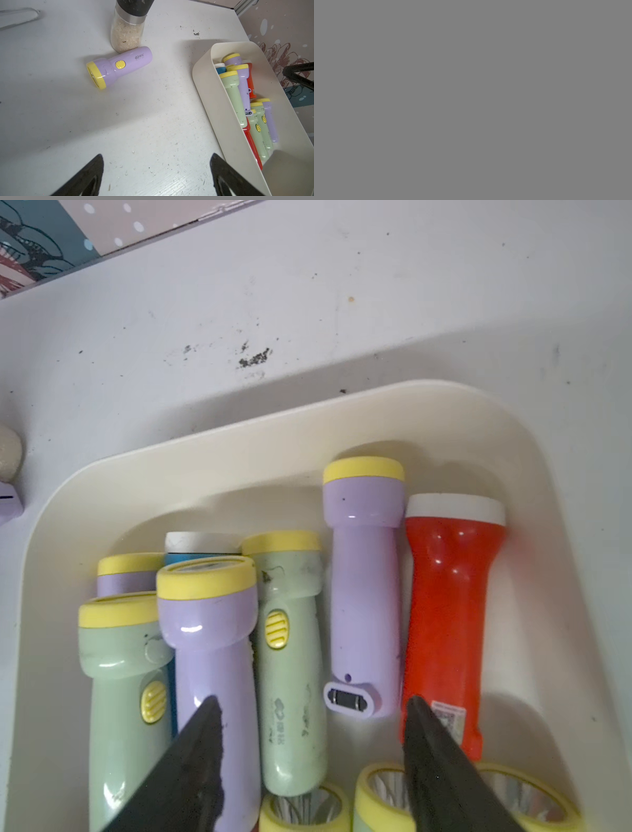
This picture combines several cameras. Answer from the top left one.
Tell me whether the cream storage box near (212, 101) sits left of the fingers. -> no
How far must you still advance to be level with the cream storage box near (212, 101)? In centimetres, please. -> around 15.8 cm
